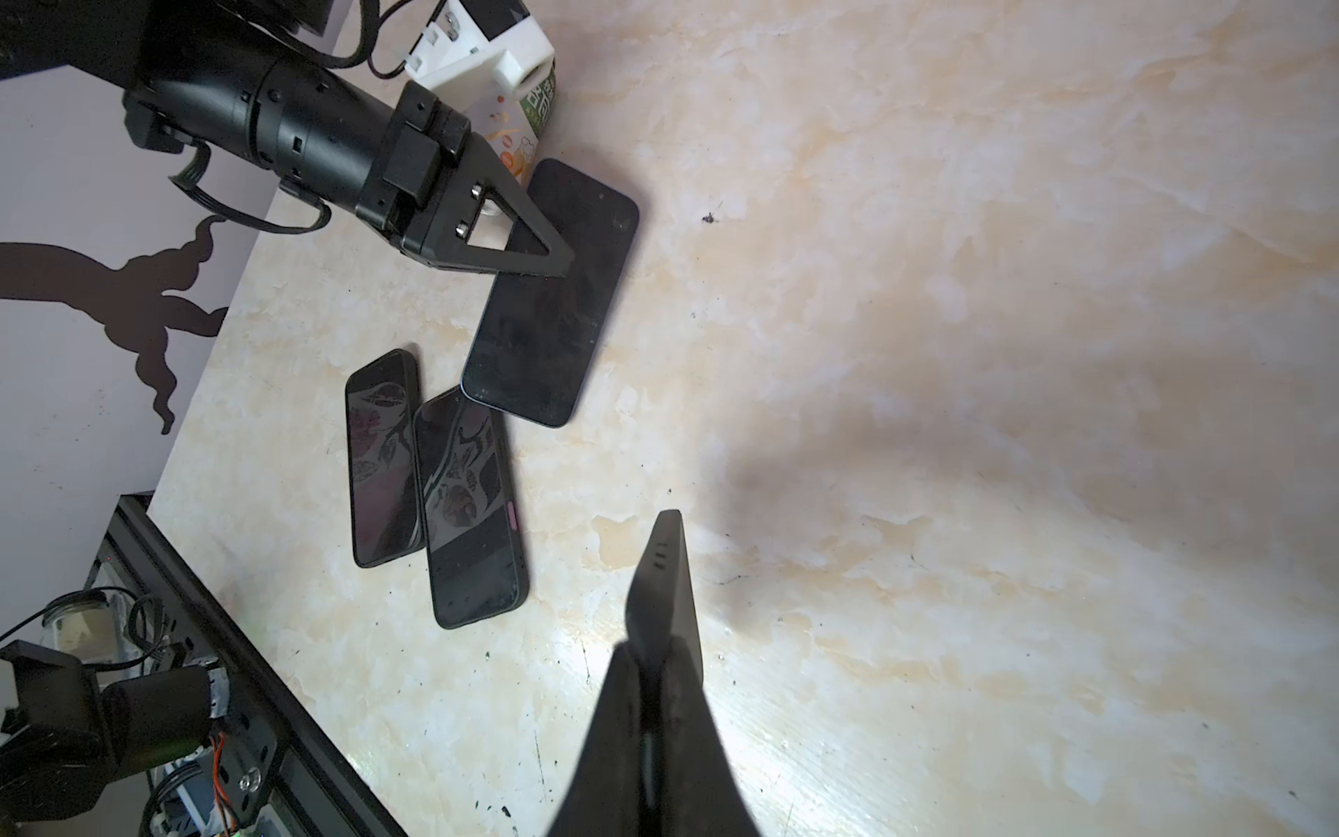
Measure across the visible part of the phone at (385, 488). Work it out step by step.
True size ≈ 15.0 cm
Endpoints: (381, 357), (388, 560)
Size in the image = √((388 − 381)² + (560 − 357)²) = 203 px
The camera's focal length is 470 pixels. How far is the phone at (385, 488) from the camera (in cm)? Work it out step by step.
Depth = focal length × true size ÷ size in the image = 470 × 15.0 ÷ 203 = 34.7 cm
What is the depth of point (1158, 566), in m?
0.182
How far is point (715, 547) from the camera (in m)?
0.253
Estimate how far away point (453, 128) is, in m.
0.233
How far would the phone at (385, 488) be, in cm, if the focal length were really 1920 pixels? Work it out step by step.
Depth = focal length × true size ÷ size in the image = 1920 × 15.0 ÷ 203 = 141.9 cm
